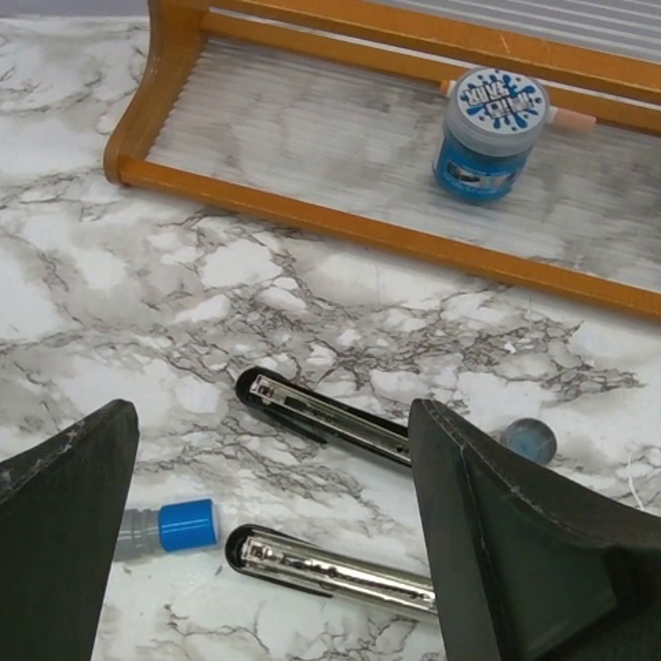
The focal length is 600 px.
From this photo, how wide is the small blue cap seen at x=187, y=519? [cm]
3.3

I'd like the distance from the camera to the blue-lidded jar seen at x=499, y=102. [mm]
393

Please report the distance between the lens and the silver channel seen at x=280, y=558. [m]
0.334

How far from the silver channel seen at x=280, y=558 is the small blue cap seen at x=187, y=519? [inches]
2.3

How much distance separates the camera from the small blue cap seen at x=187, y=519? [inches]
13.5

